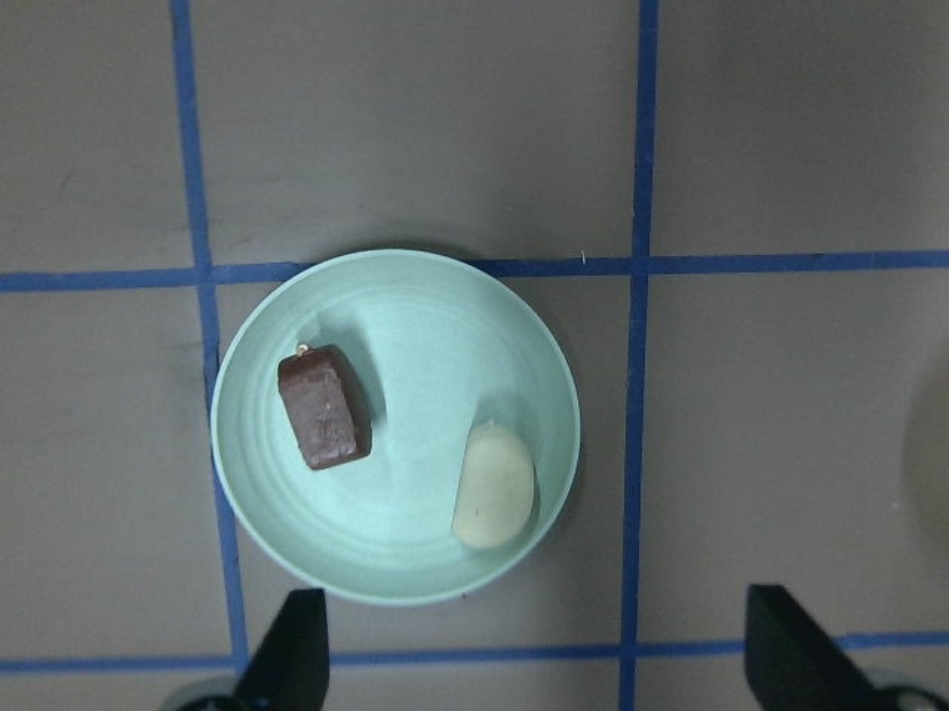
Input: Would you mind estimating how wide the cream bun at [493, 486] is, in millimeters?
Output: 40 millimeters
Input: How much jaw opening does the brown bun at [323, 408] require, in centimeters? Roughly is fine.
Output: 4 centimeters
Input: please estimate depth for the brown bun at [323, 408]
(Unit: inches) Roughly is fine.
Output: 14 inches
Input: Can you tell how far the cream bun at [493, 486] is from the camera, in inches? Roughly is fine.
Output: 14 inches
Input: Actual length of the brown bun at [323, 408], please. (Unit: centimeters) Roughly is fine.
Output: 6 centimeters
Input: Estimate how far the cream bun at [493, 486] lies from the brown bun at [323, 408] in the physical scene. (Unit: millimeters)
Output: 97 millimeters
